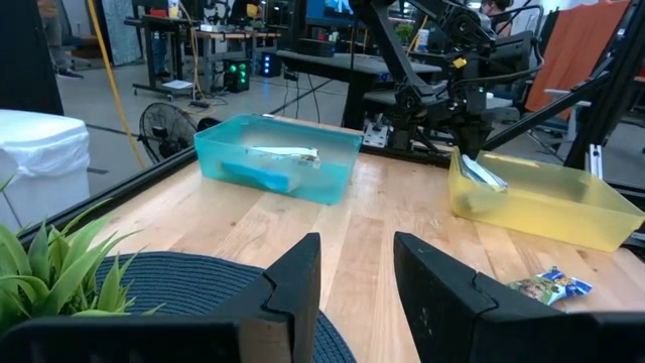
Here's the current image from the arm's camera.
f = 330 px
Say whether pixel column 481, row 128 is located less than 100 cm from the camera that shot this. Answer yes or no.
yes
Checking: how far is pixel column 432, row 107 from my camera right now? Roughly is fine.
59 cm
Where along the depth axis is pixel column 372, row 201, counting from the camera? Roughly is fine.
54 cm
